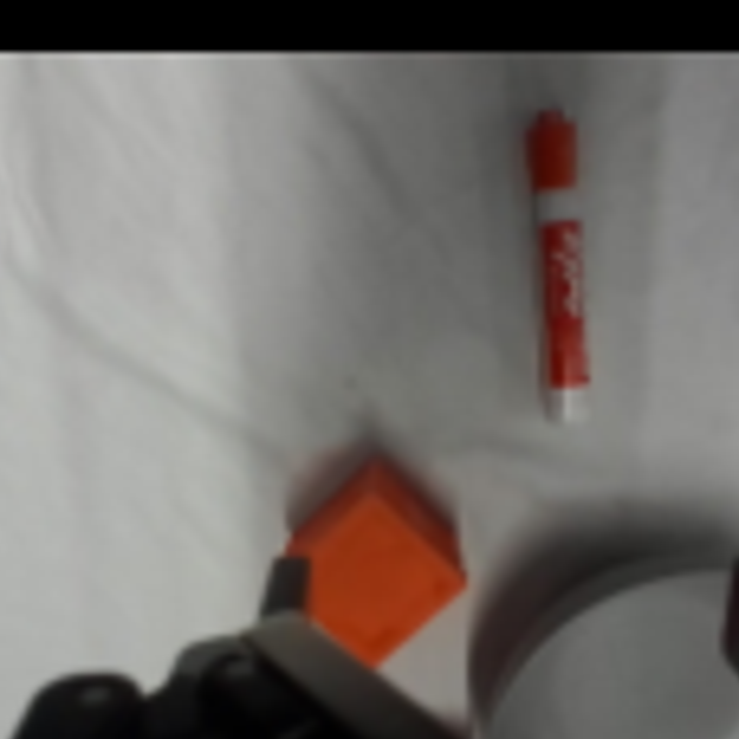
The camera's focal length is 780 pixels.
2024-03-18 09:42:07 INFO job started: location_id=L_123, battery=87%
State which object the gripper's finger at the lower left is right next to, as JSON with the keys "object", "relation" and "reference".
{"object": "gripper finger", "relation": "next to", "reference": "orange block"}

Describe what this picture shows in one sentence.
A black gripper reaches toward an orange block on a pale, wrinkled cloth, with a red and white marker and a rounded grey object nearby.

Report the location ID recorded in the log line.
The location ID is L_123.

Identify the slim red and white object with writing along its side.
It is a red marker.

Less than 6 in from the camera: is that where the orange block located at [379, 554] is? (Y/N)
N

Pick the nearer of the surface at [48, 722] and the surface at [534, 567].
The surface at [48, 722]

